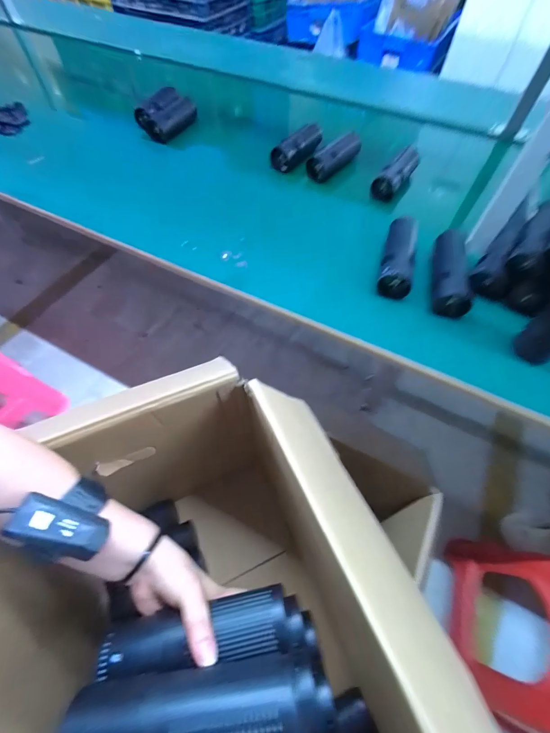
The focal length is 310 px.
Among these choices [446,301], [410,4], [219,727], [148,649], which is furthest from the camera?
[410,4]

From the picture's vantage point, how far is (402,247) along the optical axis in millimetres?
532

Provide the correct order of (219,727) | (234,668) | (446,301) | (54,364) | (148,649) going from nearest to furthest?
(219,727) < (234,668) < (148,649) < (446,301) < (54,364)

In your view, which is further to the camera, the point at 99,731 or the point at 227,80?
the point at 227,80

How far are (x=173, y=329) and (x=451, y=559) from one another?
4.440ft

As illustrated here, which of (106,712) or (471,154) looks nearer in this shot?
(106,712)

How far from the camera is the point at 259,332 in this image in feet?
4.63

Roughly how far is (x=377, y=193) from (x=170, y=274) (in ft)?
3.33

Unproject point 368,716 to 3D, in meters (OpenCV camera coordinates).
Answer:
(0.142, 0.533, 0.475)

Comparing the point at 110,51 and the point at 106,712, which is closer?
the point at 106,712

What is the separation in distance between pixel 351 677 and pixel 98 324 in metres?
1.49

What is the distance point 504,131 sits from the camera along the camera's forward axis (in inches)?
35.60

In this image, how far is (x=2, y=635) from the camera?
36.5 centimetres

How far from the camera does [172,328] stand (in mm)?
1448

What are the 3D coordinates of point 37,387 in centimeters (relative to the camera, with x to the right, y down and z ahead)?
(-85.4, 7.5, 111.9)

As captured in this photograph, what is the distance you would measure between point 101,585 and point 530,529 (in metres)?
1.07

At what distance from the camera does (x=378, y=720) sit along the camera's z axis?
1.488 feet

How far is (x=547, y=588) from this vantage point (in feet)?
2.16

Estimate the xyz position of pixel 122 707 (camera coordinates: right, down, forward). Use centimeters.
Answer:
(-11.0, 24.6, 22.5)

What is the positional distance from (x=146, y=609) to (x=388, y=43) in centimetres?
260.9

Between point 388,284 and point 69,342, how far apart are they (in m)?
1.42

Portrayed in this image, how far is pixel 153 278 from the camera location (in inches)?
56.66

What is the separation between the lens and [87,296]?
1.53m
